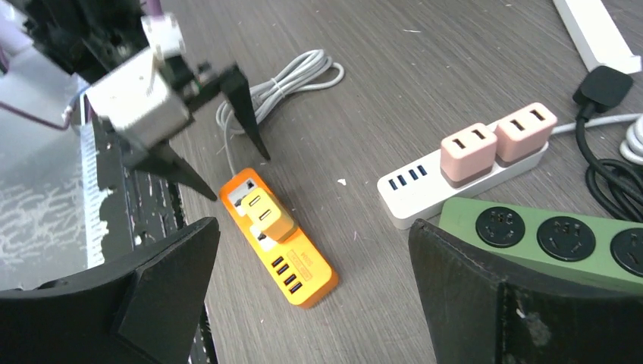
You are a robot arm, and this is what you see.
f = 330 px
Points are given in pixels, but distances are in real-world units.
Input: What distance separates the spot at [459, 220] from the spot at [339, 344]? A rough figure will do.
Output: About 16 cm, straight-line.
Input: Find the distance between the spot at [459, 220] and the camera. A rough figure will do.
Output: About 29 cm.
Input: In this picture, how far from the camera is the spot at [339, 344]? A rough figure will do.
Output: That's 30 cm.
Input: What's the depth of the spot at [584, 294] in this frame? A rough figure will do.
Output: About 6 cm.
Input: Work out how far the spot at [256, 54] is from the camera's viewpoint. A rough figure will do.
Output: That's 51 cm.
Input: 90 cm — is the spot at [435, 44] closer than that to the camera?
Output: yes
